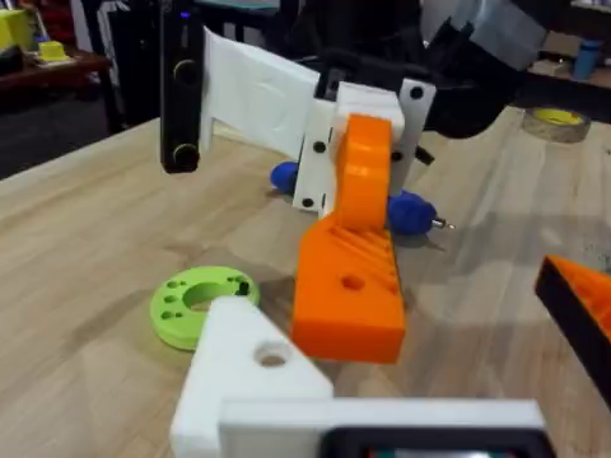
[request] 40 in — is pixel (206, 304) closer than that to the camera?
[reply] yep
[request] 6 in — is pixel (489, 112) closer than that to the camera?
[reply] nope
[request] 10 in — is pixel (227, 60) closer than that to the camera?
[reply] nope
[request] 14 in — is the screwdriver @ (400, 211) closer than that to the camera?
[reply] nope
